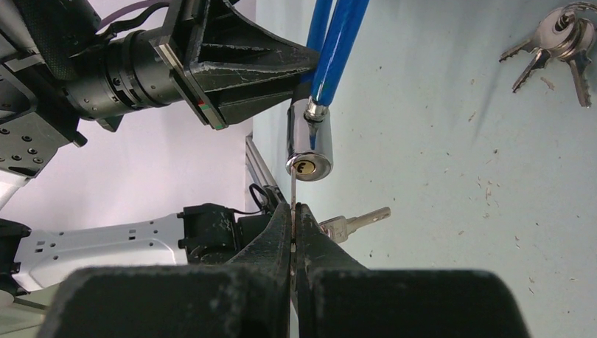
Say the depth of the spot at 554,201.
4.9 in
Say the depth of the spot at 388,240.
9.3 in
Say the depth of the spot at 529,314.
5.4 in
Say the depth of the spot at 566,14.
4.6 in
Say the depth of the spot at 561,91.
4.7 in
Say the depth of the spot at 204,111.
9.0 in
